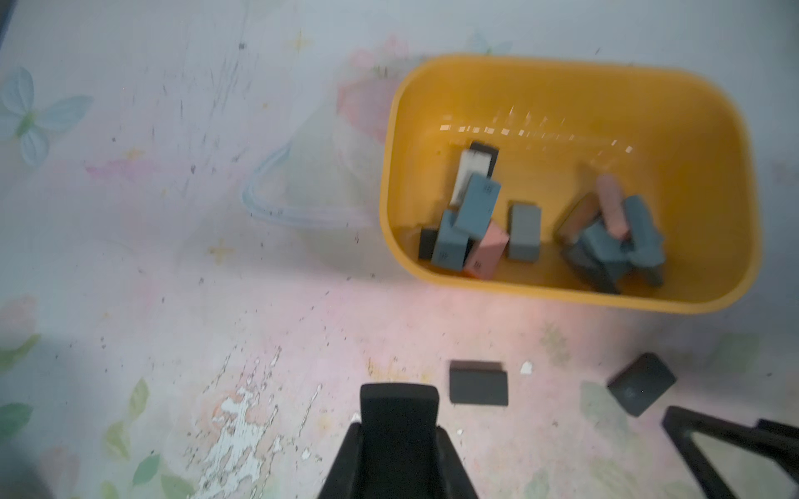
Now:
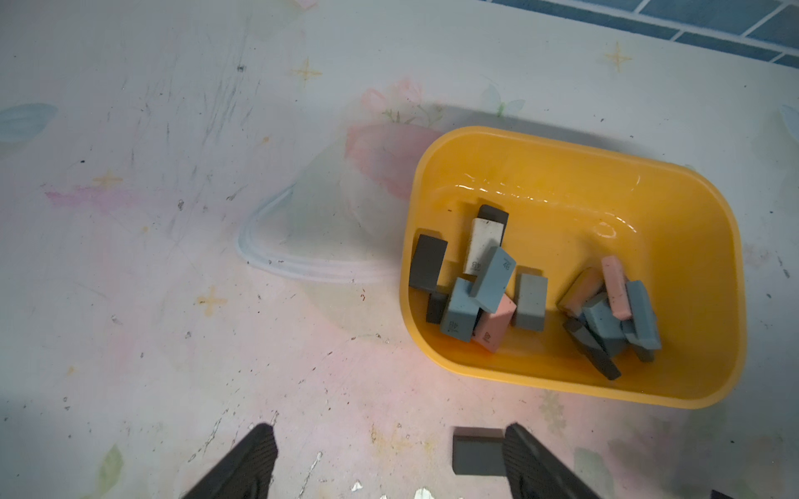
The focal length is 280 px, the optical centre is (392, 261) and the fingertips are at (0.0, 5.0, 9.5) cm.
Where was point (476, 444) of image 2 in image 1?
[473, 374]
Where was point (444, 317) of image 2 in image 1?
[434, 250]
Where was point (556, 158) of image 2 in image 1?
[538, 78]
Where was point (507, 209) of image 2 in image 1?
[497, 146]
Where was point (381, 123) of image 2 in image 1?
[369, 79]
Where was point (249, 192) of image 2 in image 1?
[251, 153]
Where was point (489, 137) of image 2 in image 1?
[466, 63]
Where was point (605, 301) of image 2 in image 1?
[600, 220]
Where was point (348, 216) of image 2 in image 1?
[341, 166]
